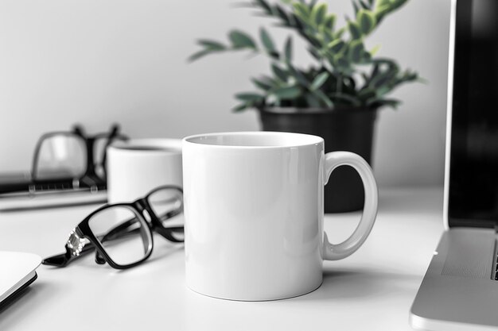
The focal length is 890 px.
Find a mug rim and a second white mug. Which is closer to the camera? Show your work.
Mug rim: pixel (301, 136), depth ≈ 58.3 cm
Second white mug: pixel (142, 167), depth ≈ 74.4 cm
Compare the depths: 58.3 < 74.4
Closer to the camera: mug rim
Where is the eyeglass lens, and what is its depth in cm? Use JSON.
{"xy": [122, 234], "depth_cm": 67.4}
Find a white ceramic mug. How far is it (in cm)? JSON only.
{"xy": [262, 213], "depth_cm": 53.6}
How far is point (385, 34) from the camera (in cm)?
88.1
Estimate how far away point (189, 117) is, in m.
0.89
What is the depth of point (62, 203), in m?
0.78
